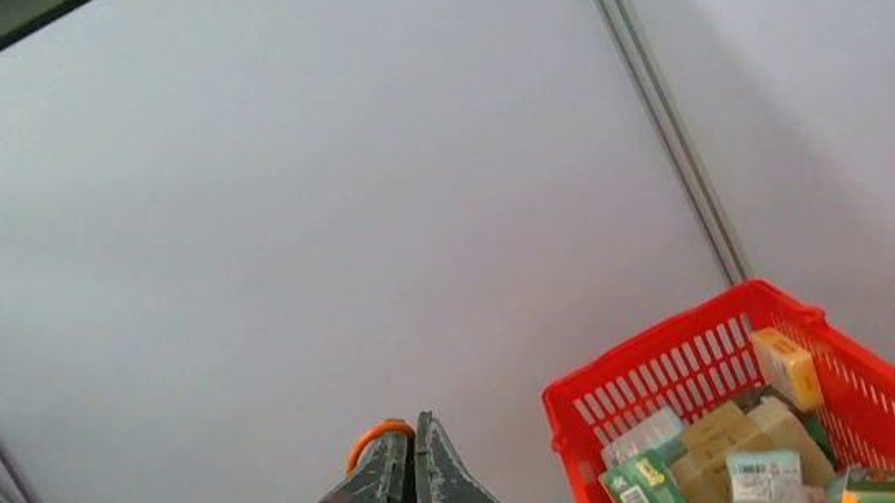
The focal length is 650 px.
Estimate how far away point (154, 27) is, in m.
0.743
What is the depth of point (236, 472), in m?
0.865
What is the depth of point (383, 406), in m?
0.899
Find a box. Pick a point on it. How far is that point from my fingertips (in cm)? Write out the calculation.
Where the fingertips would meet: at (413, 429), depth ≈ 14.9 cm
Box: at (787, 365), depth ≈ 73.2 cm
Forward = object depth - fingertip depth = 73.2 - 14.9 = 58.3 cm
Right of the fingertips ≈ 41.1 cm
Down from the fingertips ≈ 0.7 cm
Total distance = √(forward² + right² + down²) = √(58.3² + 41.1² + 0.7²) = 71.3 cm
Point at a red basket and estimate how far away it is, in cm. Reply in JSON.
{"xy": [885, 414], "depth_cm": 60.4}
